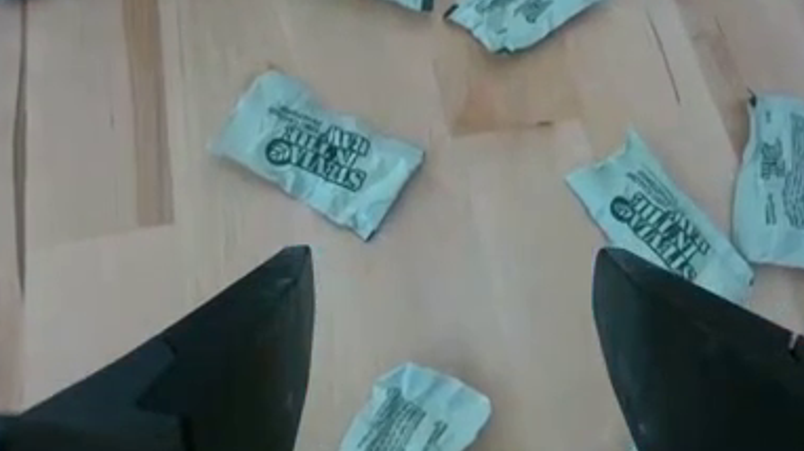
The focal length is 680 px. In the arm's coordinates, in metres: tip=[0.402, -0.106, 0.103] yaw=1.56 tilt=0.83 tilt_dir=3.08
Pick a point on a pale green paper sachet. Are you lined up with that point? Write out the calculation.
Pale green paper sachet: pixel (424, 416)
Where the gripper would land if lowered straight down: (416, 372)
Gap right in the picture ~ 0.002 m
Gap up in the picture ~ -0.011 m
Picture right, in the arm's axes = (cos(yaw), sin(yaw)) = (cos(1.56), sin(1.56)) = (0.011, 1.000)
Picture up, in the arm's axes = (-sin(yaw), cos(yaw)) = (-1.000, 0.011)
Move = gap right * picture right + gap up * picture up = 0.002 * (0.011, 1.000) + (-0.011) * (-1.000, 0.011) = (0.011, 0.002) m
New position = tip + move = (0.402, -0.106) + (0.011, 0.002) = (0.413, -0.104) m
Distance to move = sqrt(0.011**2 + 0.002**2) = 0.011 m
Lined up (within 0.02 m)? 0.011 < 0.02, so yes
